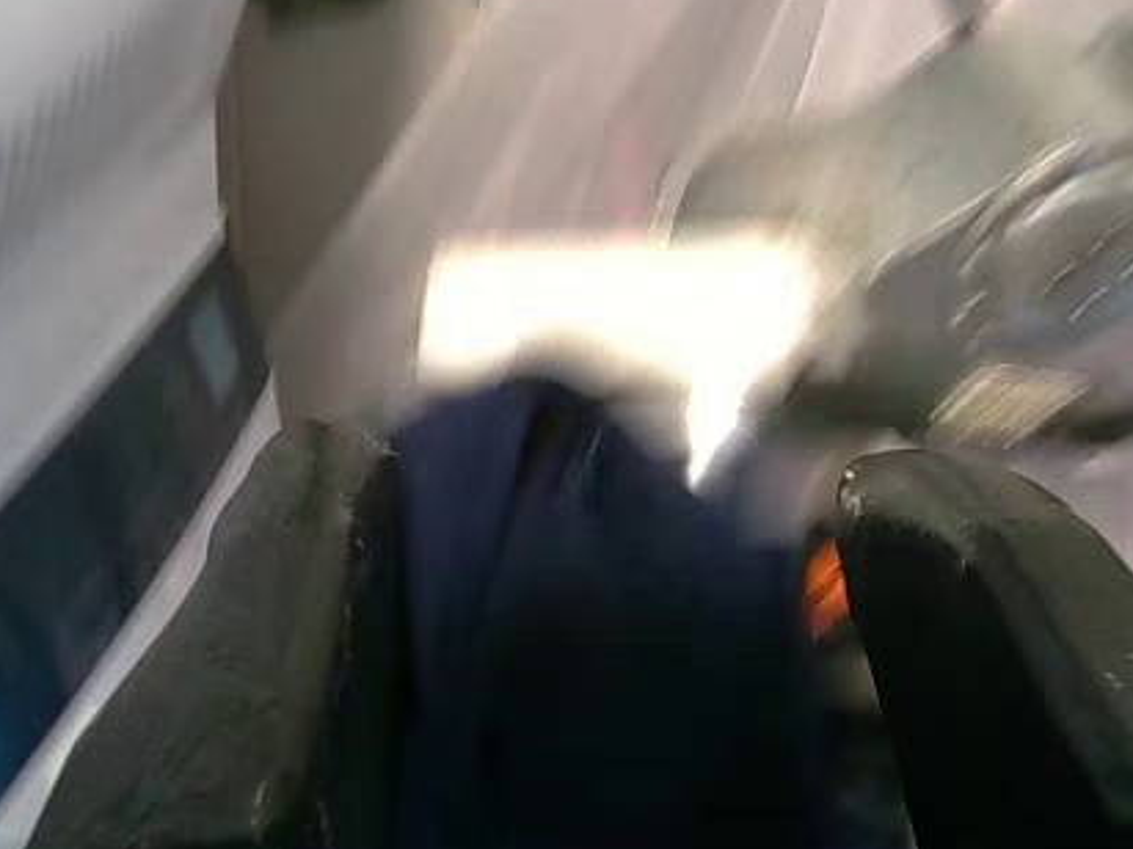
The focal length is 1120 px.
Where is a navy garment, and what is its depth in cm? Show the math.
Location: (610, 825)
Endpoints: (414, 712), (811, 712)
Size in pixels = 811 - 414 = 397 px
True size ≈ 3.2 cm
Distance = focal length * true size / size in pixels = 1120 * 3.2 / 397 = 9.0 cm
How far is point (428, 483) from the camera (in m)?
0.091
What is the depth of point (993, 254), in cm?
16.5
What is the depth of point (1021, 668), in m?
0.067
